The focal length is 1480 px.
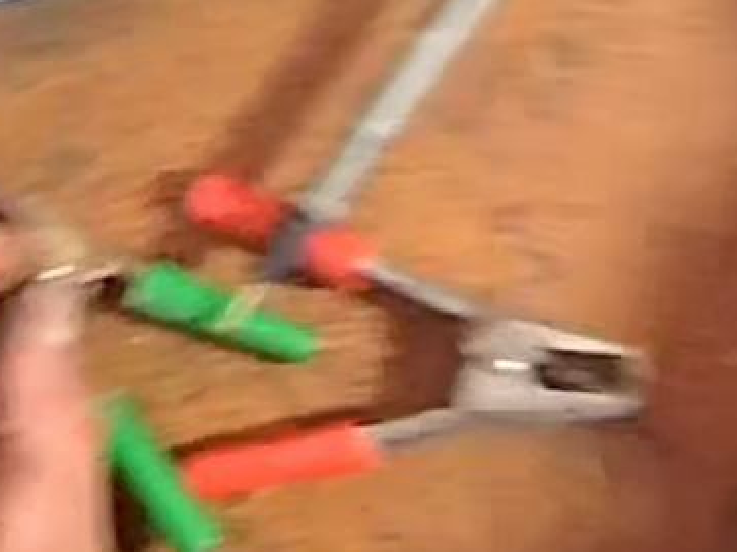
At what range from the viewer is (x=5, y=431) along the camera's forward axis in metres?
0.311

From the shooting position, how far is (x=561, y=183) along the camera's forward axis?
0.355 m

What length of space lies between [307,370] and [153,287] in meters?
0.041

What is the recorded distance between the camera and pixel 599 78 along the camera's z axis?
35.7 cm

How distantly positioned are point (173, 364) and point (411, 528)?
0.218 feet

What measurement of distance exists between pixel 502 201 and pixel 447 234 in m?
0.015

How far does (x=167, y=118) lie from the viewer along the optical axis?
1.187ft

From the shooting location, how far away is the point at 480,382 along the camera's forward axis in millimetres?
336

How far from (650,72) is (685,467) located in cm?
9.6

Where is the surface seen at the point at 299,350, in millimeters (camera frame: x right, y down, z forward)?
(-15, 17, 345)

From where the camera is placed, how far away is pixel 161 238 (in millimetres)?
357

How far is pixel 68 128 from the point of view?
0.361m

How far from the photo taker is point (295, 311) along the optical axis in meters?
0.353

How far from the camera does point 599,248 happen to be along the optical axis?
348mm

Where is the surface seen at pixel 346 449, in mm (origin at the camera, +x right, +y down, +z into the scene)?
(-5, 40, 340)

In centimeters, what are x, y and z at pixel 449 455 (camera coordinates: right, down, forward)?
(1.9, 4.2, 34.6)
